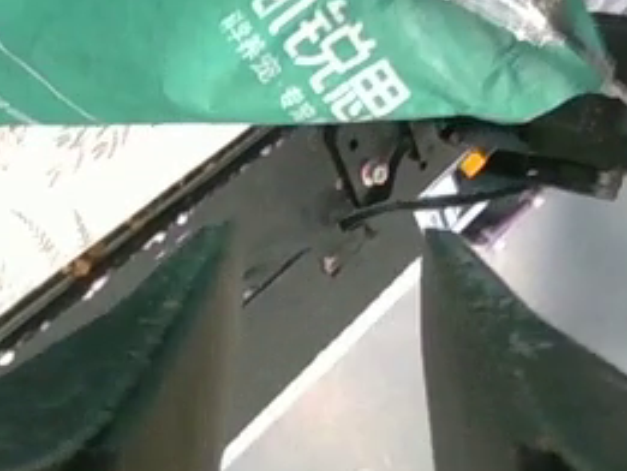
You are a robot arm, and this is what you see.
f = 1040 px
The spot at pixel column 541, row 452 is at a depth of 3.0 inches.
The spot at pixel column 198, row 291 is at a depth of 5.0 inches.
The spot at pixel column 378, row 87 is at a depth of 6.2 inches.
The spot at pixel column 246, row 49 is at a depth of 5.9 inches.
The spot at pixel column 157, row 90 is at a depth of 6.3 inches.
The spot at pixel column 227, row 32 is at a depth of 5.9 inches.
